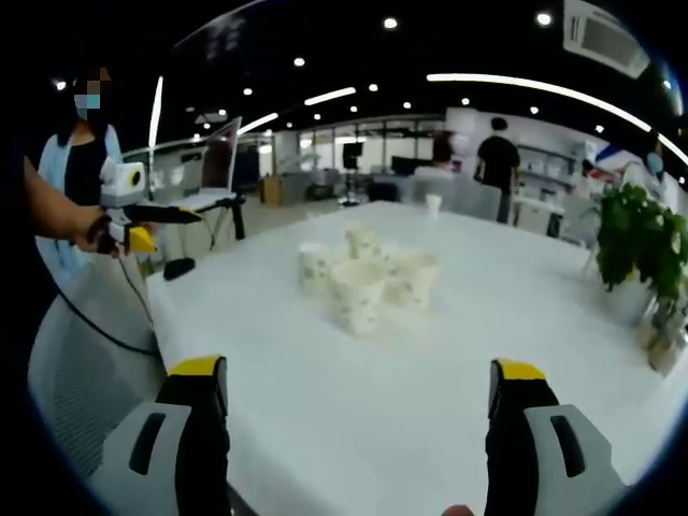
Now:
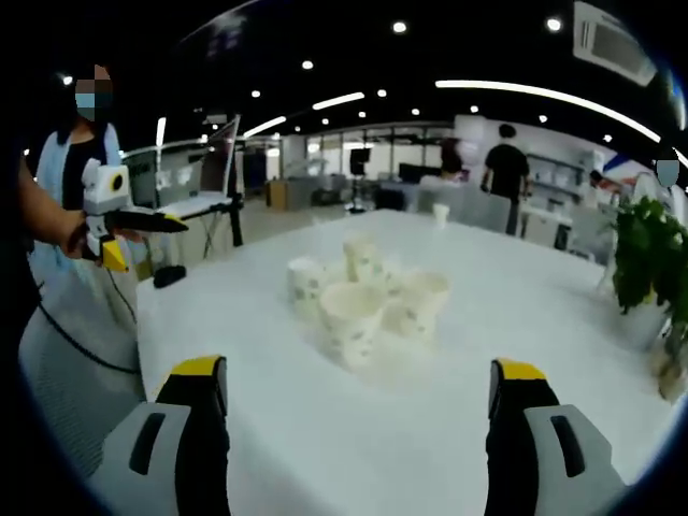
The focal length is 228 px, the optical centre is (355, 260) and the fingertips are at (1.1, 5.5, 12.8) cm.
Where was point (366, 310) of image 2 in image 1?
[371, 278]
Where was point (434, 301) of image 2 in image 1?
[429, 275]
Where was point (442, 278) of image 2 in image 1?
[436, 258]
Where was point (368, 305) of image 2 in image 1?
[372, 275]
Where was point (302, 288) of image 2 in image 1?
[312, 268]
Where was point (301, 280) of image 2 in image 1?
[310, 260]
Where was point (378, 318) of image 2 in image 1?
[381, 289]
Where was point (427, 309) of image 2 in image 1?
[422, 282]
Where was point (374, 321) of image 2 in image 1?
[378, 291]
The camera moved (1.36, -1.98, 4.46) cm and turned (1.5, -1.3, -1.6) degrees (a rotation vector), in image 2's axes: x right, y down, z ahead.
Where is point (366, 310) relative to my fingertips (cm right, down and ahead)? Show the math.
Match in image 1: (371, 278)
Lens distortion: too large to triangulate
Depth by eye ≈ 30.1 cm
Right of the camera = (x - centre x) × depth / focal length = (366 - 355) × 30.1 / 228 = 1.5 cm
Down from the camera = (y - centre y) × depth / focal length = (310 - 260) × 30.1 / 228 = 6.6 cm
From the fingertips = (right, down, depth) - fingertips = (1.5, 6.6, 30.1) - (1.1, 5.5, 12.8) = (0.4, 1.1, 17.3) cm
If I closed now, would that point be between the fingertips? no
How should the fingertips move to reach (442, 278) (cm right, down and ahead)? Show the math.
Match in image 1: (436, 258)
Lens distortion: too large to triangulate
Depth by eye ≈ 30.5 cm
Right of the camera ≈ 12.2 cm
Down from the camera ≈ 2.6 cm
From the fingertips = (right, down, depth) - fingertips = (12.2, 2.6, 30.5) - (1.1, 5.5, 12.8) = (11.1, -2.9, 17.7) cm
If I closed now, would that point be between the fingertips? no
